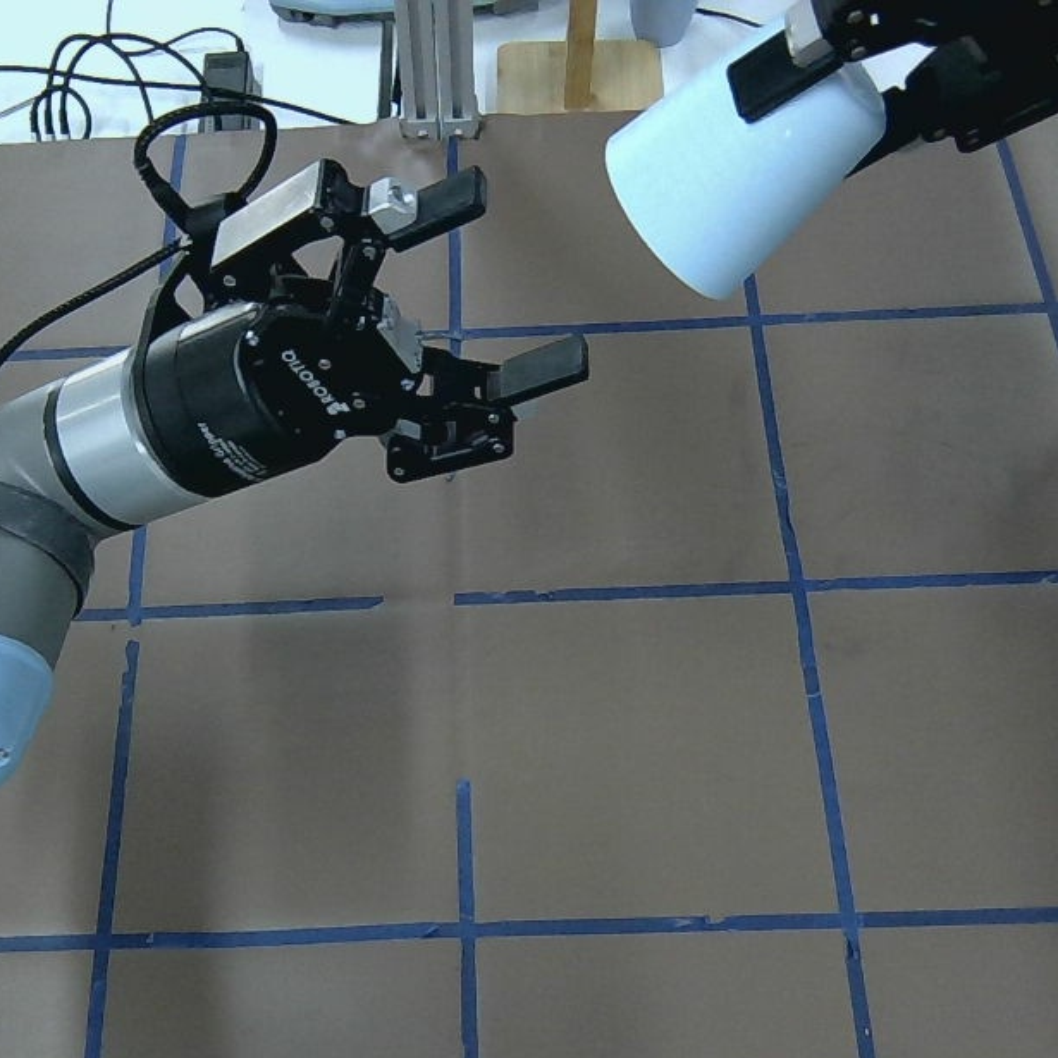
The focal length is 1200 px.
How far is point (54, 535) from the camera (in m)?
0.53
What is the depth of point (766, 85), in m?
0.41
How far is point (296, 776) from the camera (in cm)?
83.5
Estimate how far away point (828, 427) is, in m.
0.93
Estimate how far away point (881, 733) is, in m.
0.83
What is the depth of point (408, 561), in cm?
90.1
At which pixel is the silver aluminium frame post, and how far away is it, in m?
(437, 38), 0.970 m
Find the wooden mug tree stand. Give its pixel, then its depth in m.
(584, 71), 1.148 m
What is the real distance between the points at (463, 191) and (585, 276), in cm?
59.6
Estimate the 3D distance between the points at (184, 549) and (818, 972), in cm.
53.6
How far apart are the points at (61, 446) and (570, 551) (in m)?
0.46
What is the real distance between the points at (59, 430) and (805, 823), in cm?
54.2
